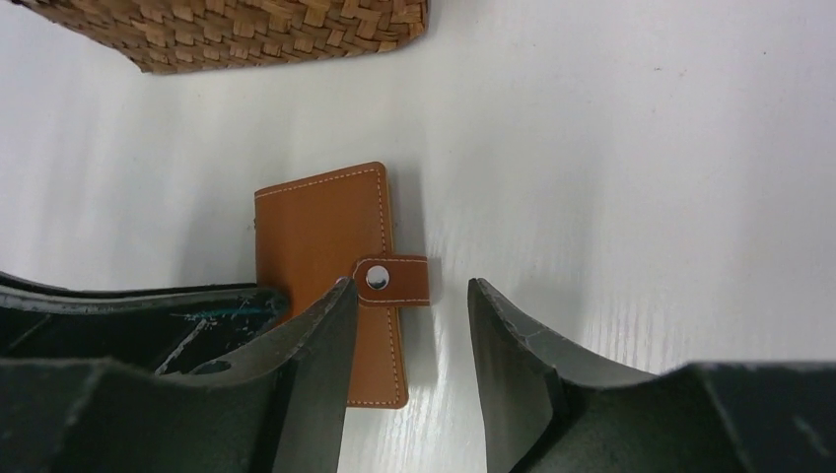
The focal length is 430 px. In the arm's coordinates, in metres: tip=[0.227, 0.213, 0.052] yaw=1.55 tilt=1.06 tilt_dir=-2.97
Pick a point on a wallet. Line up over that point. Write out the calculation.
Wallet: at (323, 214)
Spot straight below the gripper: (444, 288)
Offset right in the image ≈ -0.049 m
Offset up in the image ≈ 0.032 m
Image right, in the arm's axes = (cos(yaw), sin(yaw)) = (cos(1.55), sin(1.55)) = (0.021, 1.000)
Image up, in the arm's axes = (-sin(yaw), cos(yaw)) = (-1.000, 0.021)
Move = offset right × image right + offset up × image up = -0.049 × (0.021, 1.000) + 0.032 × (-1.000, 0.021) = (-0.033, -0.048) m
Target = tip + move = (0.227, 0.213) + (-0.033, -0.048) = (0.194, 0.165) m
Length of the move = √((-0.033)² + (-0.048)²) = 0.058 m
Already lined up (within 0.02 m)? 0.058 ≥ 0.02, so no
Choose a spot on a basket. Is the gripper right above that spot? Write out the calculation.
Basket: at (175, 34)
Spot straight below the gripper: (444, 288)
Offset right in the image ≈ -0.121 m
Offset up in the image ≈ 0.122 m
Image right, in the arm's axes = (cos(yaw), sin(yaw)) = (cos(1.55), sin(1.55)) = (0.021, 1.000)
Image up, in the arm's axes = (-sin(yaw), cos(yaw)) = (-1.000, 0.021)
Move = offset right × image right + offset up × image up = -0.121 × (0.021, 1.000) + 0.122 × (-1.000, 0.021) = (-0.125, -0.118) m
Target = tip + move = (0.227, 0.213) + (-0.125, -0.118) = (0.102, 0.095) m
Length of the move = √((-0.125)² + (-0.118)²) = 0.172 m
Lined up (within 0.02 m)? 0.172 ≥ 0.02, so no
